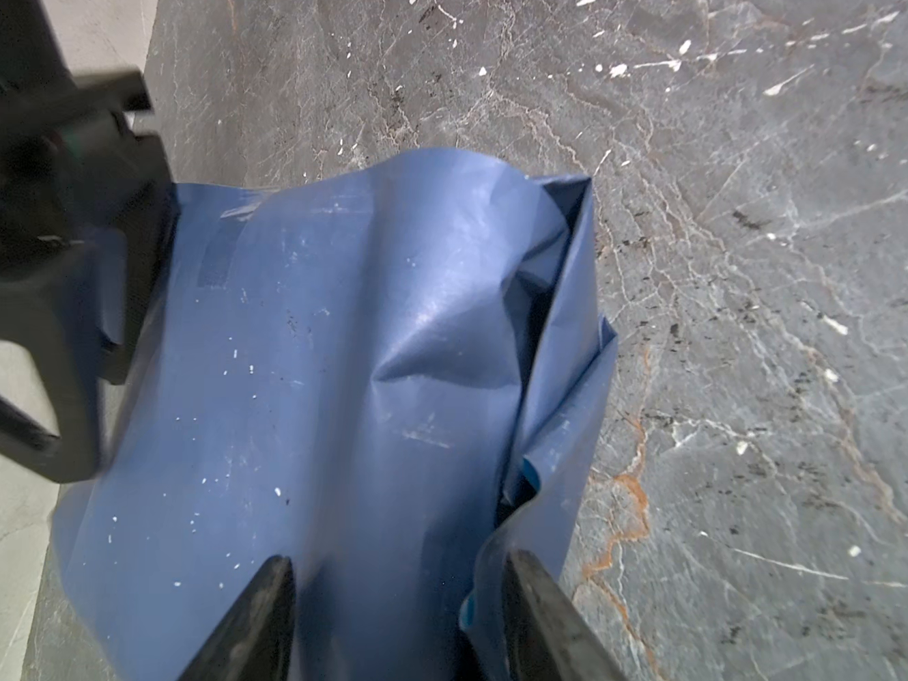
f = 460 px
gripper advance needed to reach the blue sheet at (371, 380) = 0.4 in
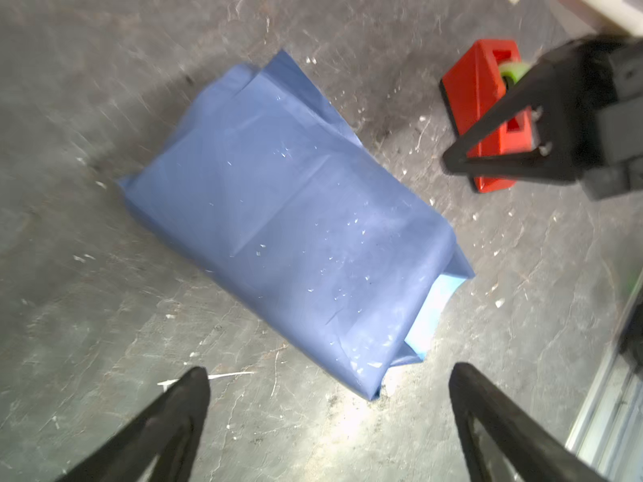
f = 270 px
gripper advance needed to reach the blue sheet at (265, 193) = 4.3 in
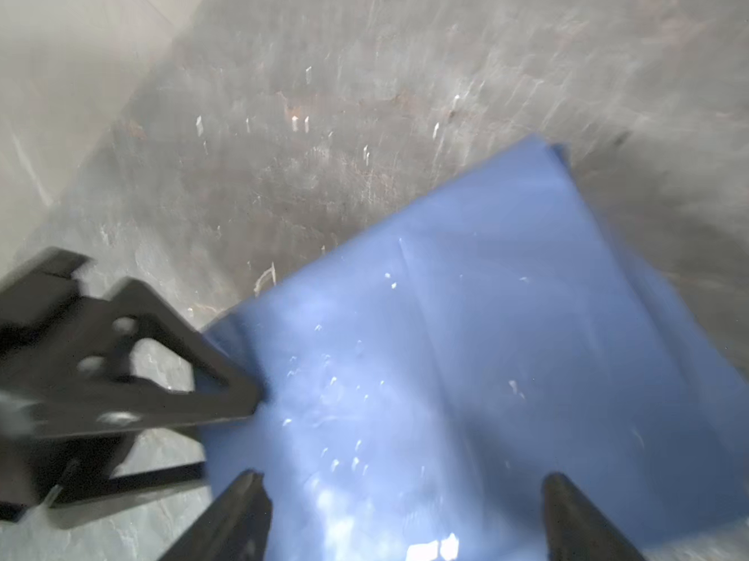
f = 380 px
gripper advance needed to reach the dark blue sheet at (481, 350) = 2.1 in
